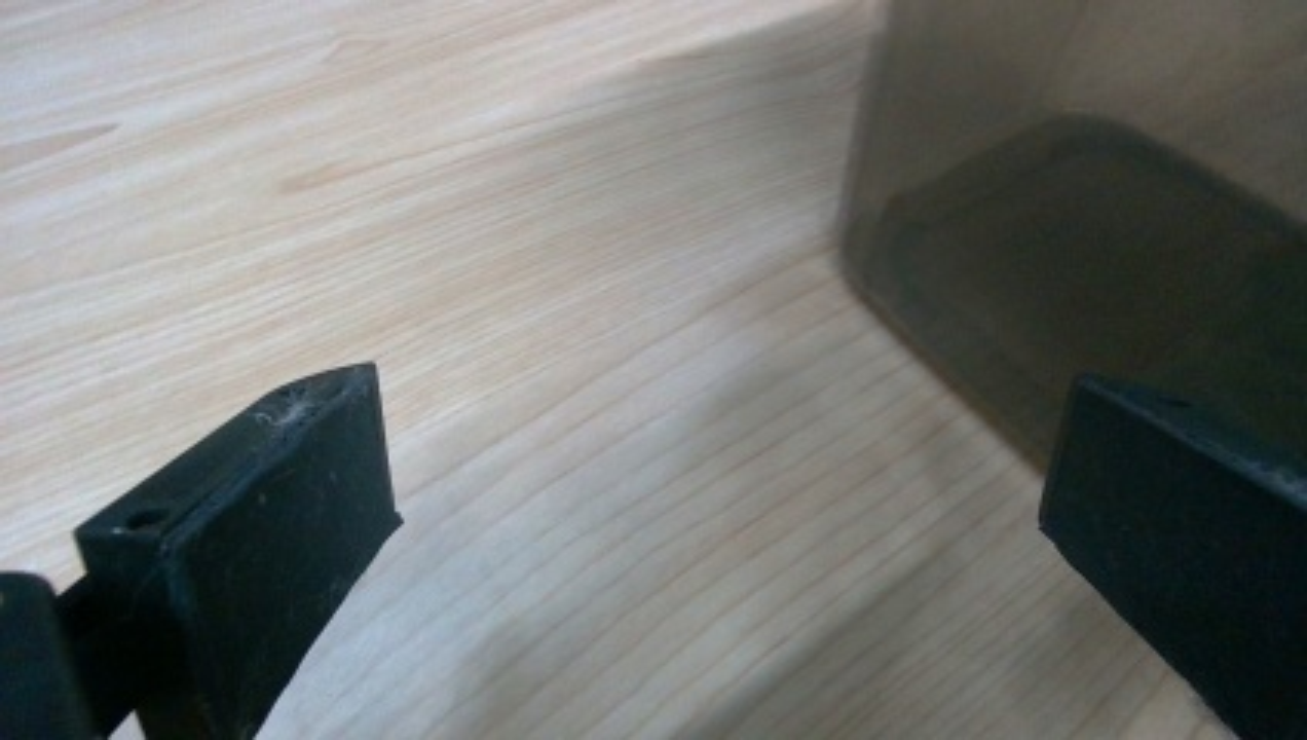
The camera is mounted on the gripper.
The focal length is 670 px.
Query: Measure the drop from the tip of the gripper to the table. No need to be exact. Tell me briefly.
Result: The drop is 3 cm.
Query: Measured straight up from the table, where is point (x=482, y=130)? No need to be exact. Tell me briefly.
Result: It's 0 cm up.
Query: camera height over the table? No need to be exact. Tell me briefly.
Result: It's 13 cm up.
